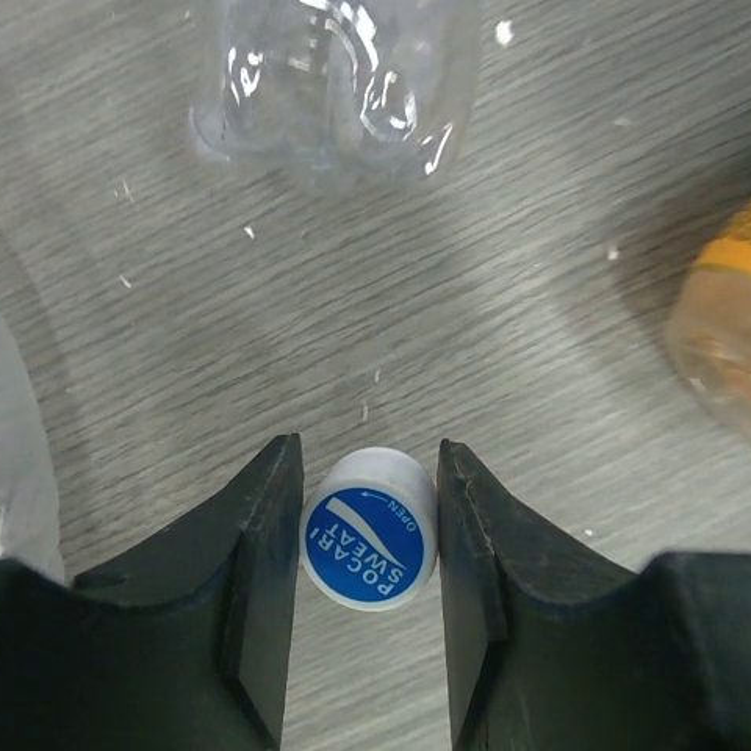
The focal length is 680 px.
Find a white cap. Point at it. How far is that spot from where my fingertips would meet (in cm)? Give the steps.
Where the fingertips would meet: pixel (362, 460), depth: about 14.9 cm
White cap: pixel (370, 509), depth: about 13.1 cm
Forward = object depth - fingertip depth = 13.1 - 14.9 = -1.8 cm
Right of the fingertips: about 0.2 cm
Down from the fingertips: about 0.7 cm
Total distance = sqrt(forward^2 + right^2 + down^2) = sqrt((-1.8)^2 + 0.2^2 + 0.7^2) = 1.9 cm
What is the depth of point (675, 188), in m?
0.176
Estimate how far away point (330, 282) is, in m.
0.177
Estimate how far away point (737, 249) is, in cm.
13.5
